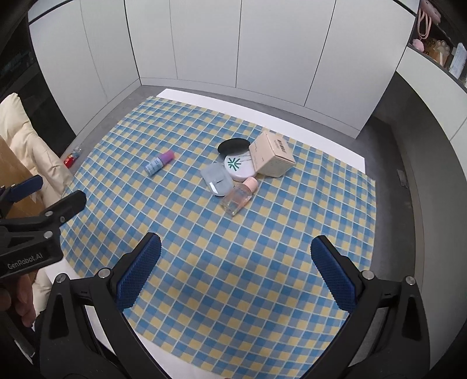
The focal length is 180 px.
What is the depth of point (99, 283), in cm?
5.2
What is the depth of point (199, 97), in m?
0.403
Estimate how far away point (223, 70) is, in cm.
100.3
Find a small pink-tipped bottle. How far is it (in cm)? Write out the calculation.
Position in the image: (239, 196)
Edge pixels: (225, 210), (255, 179)
Span in pixels = √((255 - 225)² + (210 - 179)²) = 43 px
Actual span ≈ 6.3 cm
Depth = focal length × actual span / span in pixels = 180 × 6.3 / 43 = 26.4 cm
